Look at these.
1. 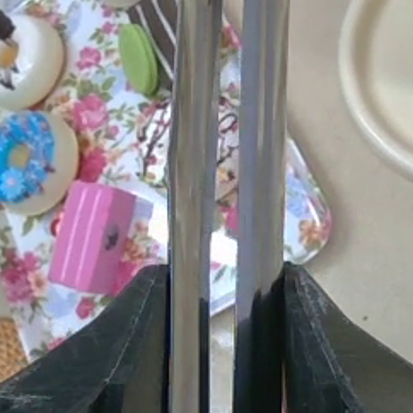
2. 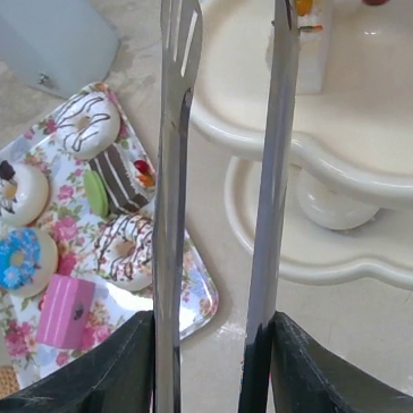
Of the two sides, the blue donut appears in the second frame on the left.
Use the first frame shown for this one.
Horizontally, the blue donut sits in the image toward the left.
